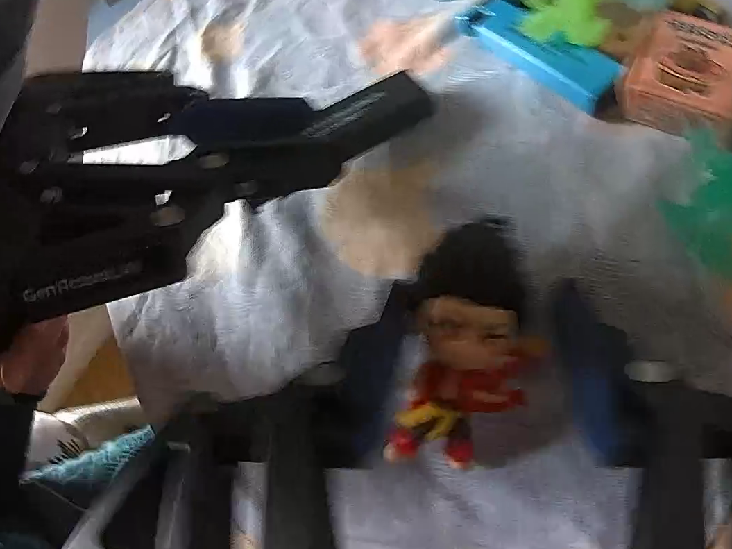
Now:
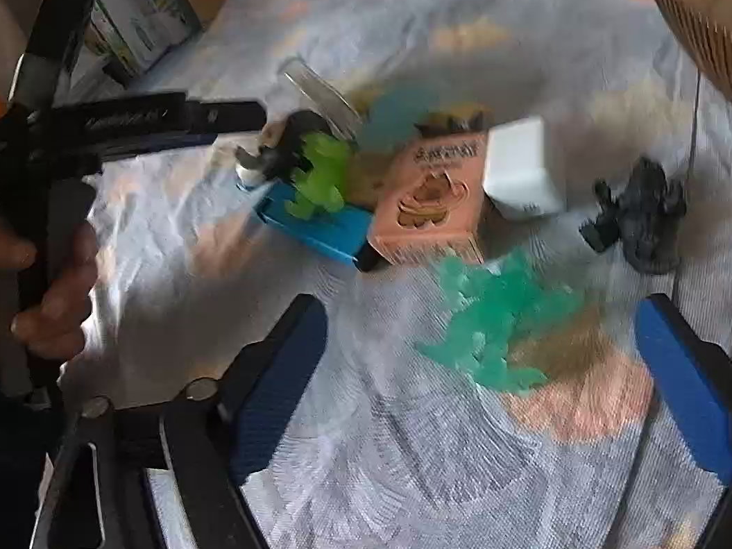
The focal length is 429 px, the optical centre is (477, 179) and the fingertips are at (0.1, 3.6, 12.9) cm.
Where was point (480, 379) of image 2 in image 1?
[705, 259]
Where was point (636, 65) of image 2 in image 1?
out of view
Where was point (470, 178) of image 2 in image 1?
[729, 65]
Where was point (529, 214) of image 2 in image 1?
out of view
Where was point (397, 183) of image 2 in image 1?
[652, 42]
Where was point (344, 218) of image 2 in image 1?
[586, 56]
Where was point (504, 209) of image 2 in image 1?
out of view
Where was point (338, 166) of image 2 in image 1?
[592, 3]
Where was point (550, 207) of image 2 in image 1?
out of view
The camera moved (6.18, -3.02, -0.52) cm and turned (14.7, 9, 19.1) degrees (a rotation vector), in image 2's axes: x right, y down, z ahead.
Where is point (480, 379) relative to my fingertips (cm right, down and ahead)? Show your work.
Match in image 1: (705, 259)
Lens distortion: too large to triangulate
Depth by eye ≈ 12.7 cm
Right of the camera ≈ 0.1 cm
Down from the camera ≈ 6.4 cm
From the fingertips = (right, down, depth) - fingertips = (0.1, 6.4, 12.7) - (0.1, 3.6, 12.9) = (0.0, 2.8, -0.2) cm
Between the fingers? no
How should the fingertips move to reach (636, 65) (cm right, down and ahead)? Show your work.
Match in image 1: out of view, so can't triangulate
Depth by eye ≈ 22.0 cm
Right of the camera ≈ 8.8 cm
Down from the camera ≈ -6.3 cm
From the fingertips = (right, down, depth) - fingertips = (8.8, -6.3, 22.0) - (0.1, 3.6, 12.9) = (8.7, -9.9, 9.1) cm
Between the fingers? no
